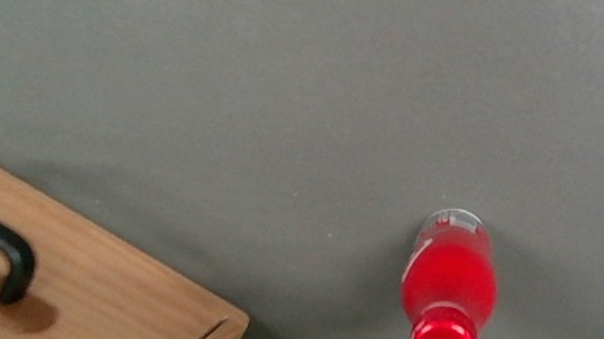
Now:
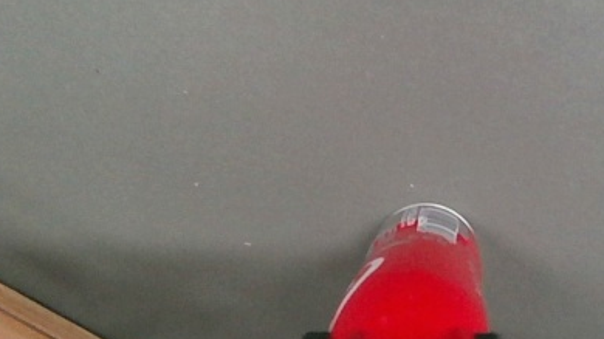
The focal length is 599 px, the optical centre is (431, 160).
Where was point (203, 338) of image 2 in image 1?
[295, 302]
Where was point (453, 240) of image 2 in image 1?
[473, 232]
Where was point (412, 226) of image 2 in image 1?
[446, 222]
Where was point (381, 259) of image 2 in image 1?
[430, 239]
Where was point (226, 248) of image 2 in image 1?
[314, 239]
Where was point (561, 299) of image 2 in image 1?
[546, 278]
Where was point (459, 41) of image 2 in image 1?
[478, 99]
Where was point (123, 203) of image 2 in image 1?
[243, 206]
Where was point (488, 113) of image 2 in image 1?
[497, 148]
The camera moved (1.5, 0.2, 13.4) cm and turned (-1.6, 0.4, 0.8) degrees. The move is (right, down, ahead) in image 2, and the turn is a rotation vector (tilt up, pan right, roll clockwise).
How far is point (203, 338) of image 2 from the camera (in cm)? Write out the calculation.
Match in image 1: (295, 302)
Lens distortion: small
Without the rotation = (295, 302) rotated by (1.6, -0.4, -0.8) degrees = (293, 287)
Shift in x = 293 − 203 = 90 px
Pixels from centre = 293 − 431 = -138 px
Depth = (focal length × move right − pixels from centre × move ahead) / shift = (599 × 1.5 − (-138) × 13.4) / 90 = (898.5 − (-1849.2)) / 90 = 2747.7 / 90 = 30.5 cm
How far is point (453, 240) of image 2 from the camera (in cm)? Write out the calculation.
Match in image 1: (473, 232)
Lens distortion: small
Without the rotation = (473, 232) rotated by (1.6, -0.4, -0.8) degrees = (470, 214)
Shift in y = 214 − 240 = -26 px
Pixels from centre = 214 − 160 = 54 px
Depth = (focal length × move down − pixels from centre × move ahead) / shift = (599 × 0.2 − 54 × 13.4) / (-26) = (119.8 − 723.6) / (-26) = -603.8 / (-26) = 23.2 cm
